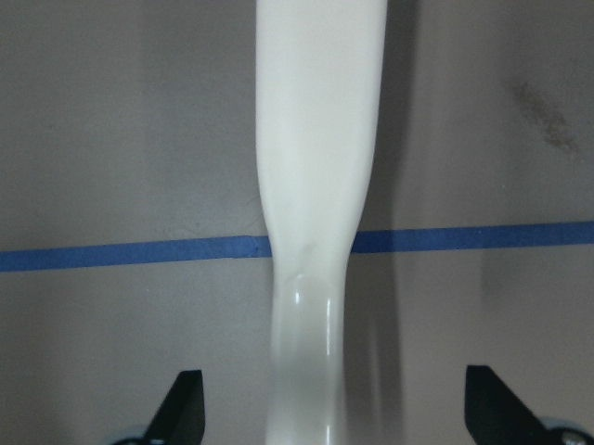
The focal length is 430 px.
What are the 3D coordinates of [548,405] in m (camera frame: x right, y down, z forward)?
(0.116, 0.086, 0.200)

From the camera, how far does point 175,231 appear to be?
7.60 inches

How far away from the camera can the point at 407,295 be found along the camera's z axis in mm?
194

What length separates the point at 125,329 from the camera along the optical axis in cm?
20.3

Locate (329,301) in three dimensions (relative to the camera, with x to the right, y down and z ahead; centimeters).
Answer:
(0.9, 2.3, 12.6)

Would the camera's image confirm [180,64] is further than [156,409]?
No

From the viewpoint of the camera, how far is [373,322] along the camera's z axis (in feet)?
0.646

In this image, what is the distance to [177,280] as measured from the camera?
0.198 meters

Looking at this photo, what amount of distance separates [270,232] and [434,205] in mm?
88

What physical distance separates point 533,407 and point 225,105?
0.645 feet

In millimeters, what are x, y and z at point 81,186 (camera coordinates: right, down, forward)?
(-97, -16, 192)

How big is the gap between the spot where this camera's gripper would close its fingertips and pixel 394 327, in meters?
0.050

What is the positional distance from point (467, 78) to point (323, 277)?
110 mm

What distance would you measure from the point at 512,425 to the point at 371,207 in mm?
99

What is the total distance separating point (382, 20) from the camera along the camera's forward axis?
123 mm

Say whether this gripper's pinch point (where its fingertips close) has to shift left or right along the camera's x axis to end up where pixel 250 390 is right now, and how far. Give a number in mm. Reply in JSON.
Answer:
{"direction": "left", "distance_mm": 35}

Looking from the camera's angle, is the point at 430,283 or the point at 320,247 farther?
the point at 430,283

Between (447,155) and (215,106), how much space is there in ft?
0.328

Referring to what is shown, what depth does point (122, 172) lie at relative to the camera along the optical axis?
19.0cm

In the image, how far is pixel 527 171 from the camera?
0.597 ft

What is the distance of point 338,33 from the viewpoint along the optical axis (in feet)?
0.380

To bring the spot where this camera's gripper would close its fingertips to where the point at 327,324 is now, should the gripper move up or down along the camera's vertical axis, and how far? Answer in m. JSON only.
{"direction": "up", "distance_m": 0.028}

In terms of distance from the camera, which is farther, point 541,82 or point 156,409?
point 156,409

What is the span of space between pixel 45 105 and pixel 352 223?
5.80 inches

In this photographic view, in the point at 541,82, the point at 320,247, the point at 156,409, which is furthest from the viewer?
the point at 156,409

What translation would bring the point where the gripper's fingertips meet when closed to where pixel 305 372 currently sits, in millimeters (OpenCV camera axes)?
(-10, -14, -33)

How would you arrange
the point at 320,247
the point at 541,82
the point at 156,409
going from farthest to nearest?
the point at 156,409 > the point at 541,82 > the point at 320,247
